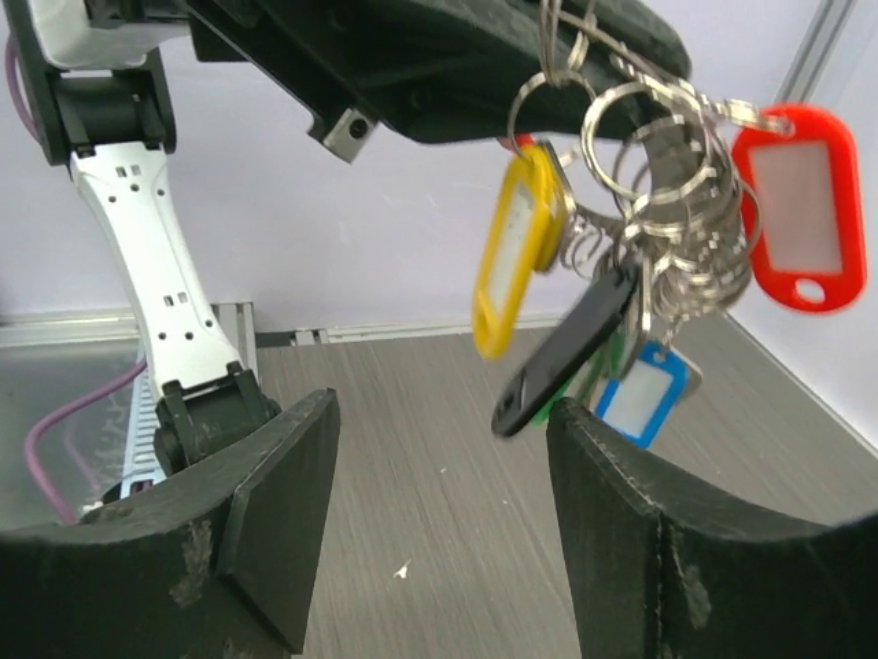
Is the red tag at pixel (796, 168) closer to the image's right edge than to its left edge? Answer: Yes
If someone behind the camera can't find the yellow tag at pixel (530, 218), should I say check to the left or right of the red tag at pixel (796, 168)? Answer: Left
